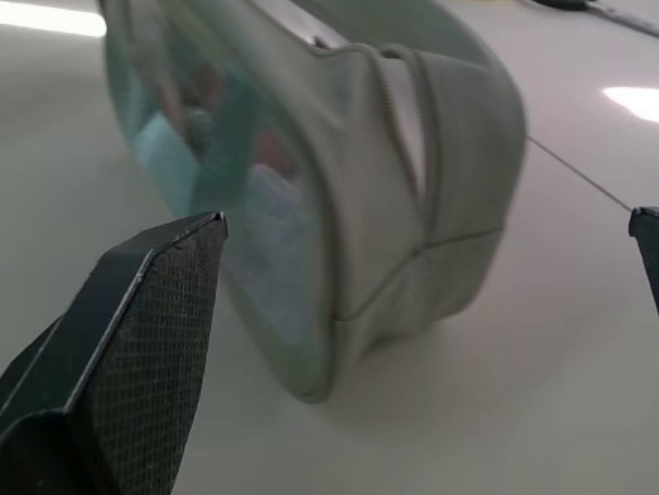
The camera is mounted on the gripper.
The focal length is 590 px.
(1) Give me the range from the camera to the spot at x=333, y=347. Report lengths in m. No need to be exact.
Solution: about 0.22 m
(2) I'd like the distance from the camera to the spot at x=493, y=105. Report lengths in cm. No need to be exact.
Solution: about 20 cm
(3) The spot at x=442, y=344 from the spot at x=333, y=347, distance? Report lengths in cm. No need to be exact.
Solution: about 7 cm
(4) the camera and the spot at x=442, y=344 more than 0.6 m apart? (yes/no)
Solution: no
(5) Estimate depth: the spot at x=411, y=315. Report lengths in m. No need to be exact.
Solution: about 0.24 m
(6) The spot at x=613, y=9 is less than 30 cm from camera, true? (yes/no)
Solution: no
